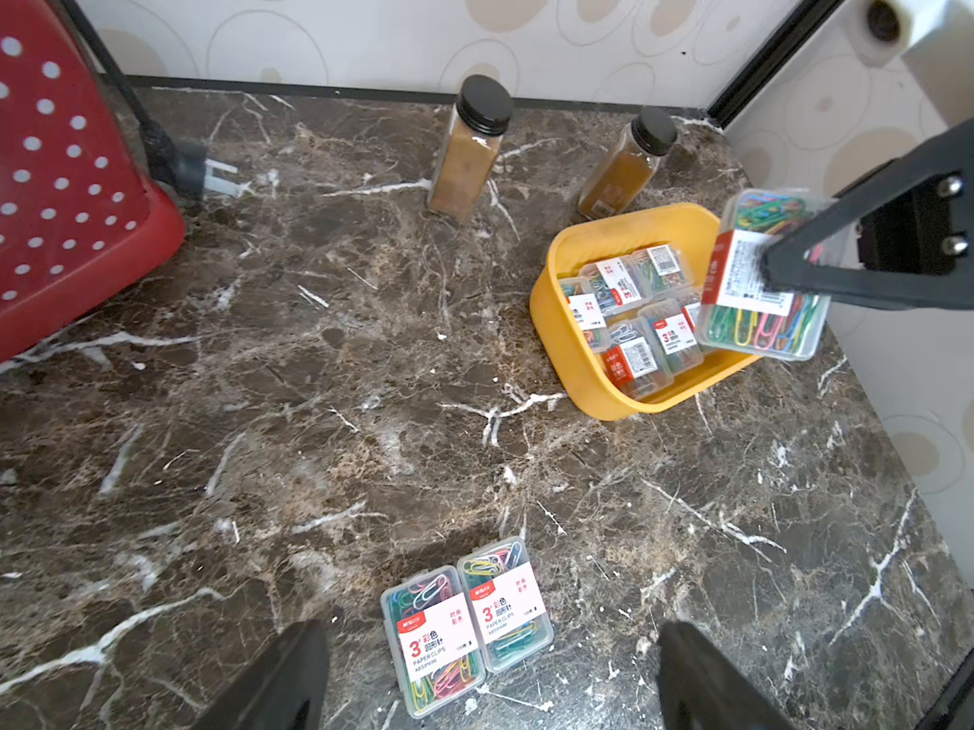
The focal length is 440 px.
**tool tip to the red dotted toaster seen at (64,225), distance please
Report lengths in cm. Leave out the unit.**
29.3

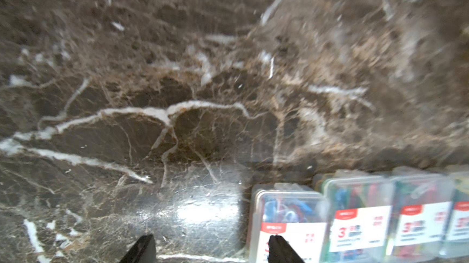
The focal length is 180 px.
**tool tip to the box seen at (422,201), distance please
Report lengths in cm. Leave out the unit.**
16.5

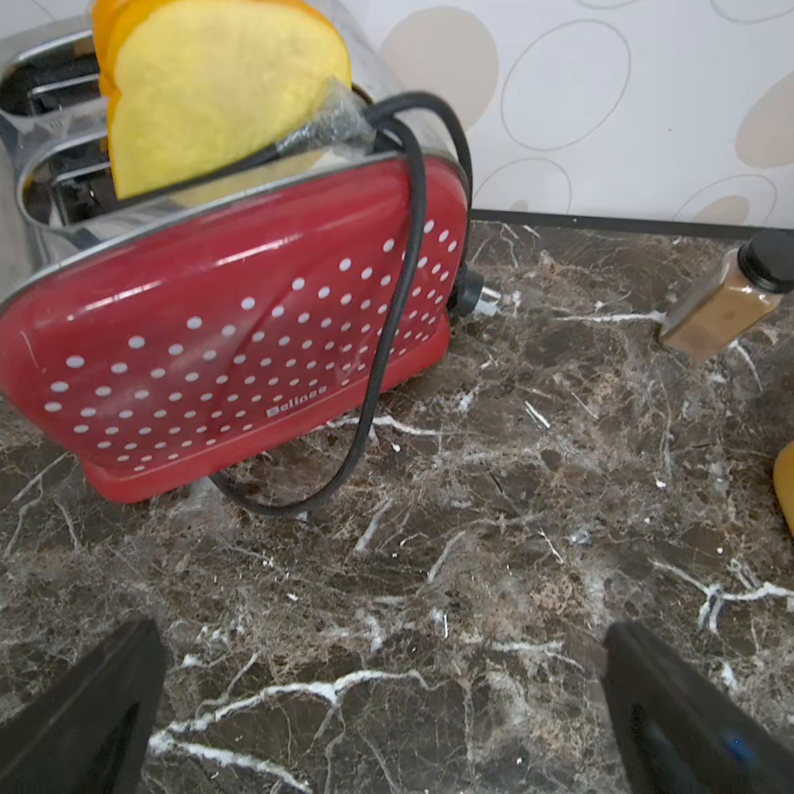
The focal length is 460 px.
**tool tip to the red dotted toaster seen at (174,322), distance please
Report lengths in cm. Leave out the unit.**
14.7

